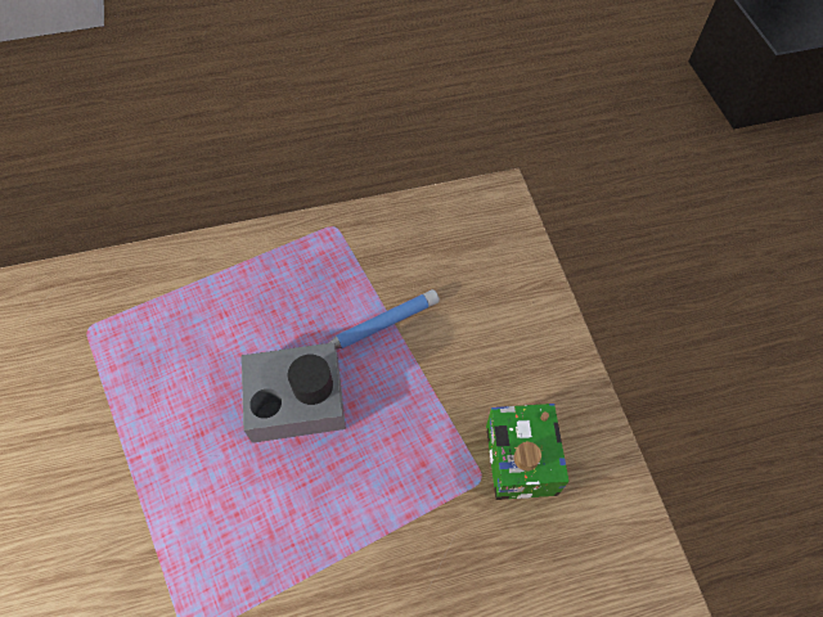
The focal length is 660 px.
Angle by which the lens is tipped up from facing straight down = 30 degrees
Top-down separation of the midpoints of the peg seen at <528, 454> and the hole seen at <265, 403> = 24.8cm
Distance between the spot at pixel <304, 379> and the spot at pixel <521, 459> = 20.8cm
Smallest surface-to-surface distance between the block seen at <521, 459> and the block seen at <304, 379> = 13.9cm
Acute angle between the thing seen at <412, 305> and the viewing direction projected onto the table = 61 degrees
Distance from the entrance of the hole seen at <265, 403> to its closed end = 3.5cm
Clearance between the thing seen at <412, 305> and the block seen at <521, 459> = 14.3cm
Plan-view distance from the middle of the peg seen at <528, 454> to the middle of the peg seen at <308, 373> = 21.1cm
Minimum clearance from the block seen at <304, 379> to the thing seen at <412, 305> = 0.6cm
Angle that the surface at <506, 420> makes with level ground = 0 degrees
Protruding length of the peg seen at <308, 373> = 2.9cm
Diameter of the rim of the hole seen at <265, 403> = 3.0cm
